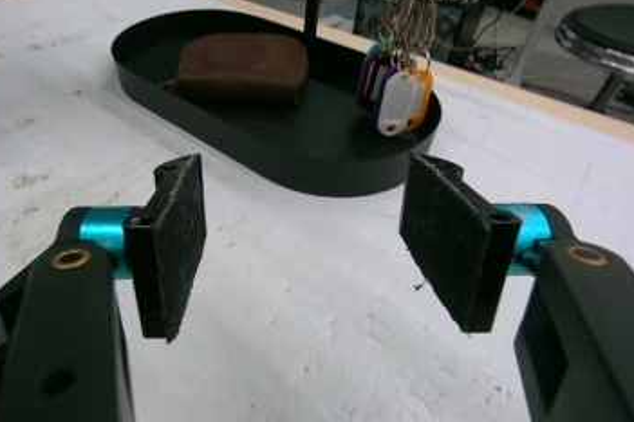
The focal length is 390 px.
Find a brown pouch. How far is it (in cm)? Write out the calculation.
Pixel: (242, 67)
Opposite edges: (179, 68), (307, 68)
Apparent size = 307 - 179 = 128 px
Actual size ≈ 10.6 cm
Distance from the camera = focal length * actual size / apparent size = 390 * 10.6 / 128 = 32.3 cm
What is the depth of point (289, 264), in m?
0.215
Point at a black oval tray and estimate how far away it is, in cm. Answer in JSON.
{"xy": [313, 146], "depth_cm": 29.0}
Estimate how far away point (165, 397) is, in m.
0.165
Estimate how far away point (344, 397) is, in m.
0.166
